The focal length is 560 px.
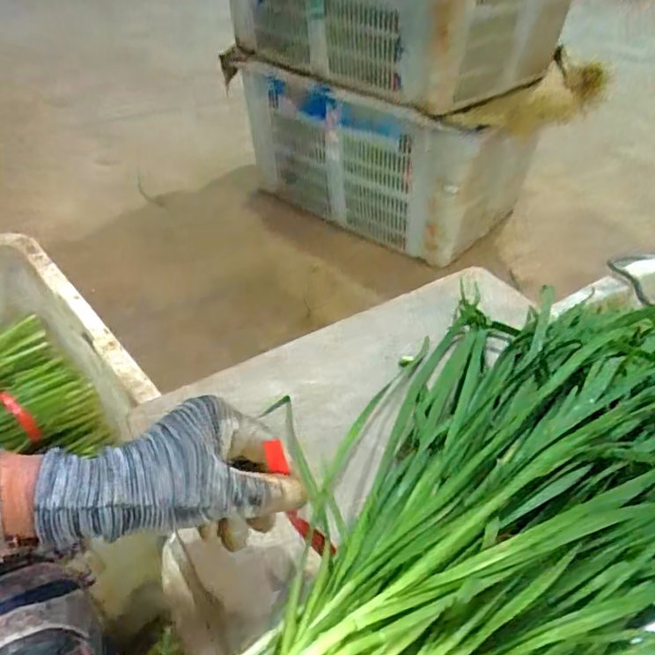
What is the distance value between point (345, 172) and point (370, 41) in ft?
1.097

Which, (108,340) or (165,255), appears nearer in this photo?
(108,340)

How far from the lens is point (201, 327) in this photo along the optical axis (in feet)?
3.919

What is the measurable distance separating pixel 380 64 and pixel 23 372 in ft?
2.767

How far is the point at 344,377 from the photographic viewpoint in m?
0.528

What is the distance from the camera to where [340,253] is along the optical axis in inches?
56.45

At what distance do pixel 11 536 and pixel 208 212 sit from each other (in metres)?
1.337

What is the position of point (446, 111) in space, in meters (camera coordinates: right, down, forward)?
(0.213, -0.387, 1.004)

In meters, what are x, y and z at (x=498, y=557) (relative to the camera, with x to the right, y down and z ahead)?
(0.093, 0.126, 0.306)

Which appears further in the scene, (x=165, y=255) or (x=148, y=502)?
(x=165, y=255)

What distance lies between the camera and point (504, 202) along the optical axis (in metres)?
1.428

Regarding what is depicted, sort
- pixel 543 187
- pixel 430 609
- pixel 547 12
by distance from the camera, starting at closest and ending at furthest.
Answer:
1. pixel 430 609
2. pixel 547 12
3. pixel 543 187

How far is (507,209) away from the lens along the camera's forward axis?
4.807ft

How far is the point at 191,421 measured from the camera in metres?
0.325

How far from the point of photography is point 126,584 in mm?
605

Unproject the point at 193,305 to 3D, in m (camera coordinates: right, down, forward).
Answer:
(-0.294, -0.047, 1.228)

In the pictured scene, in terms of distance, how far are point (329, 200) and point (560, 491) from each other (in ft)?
3.875

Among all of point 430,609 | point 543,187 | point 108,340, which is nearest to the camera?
point 430,609

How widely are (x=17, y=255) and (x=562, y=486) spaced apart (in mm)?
728

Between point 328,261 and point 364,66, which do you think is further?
point 328,261

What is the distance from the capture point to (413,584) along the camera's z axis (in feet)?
0.941

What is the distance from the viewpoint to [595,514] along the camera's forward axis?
0.340m

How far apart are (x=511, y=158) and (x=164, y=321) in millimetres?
848
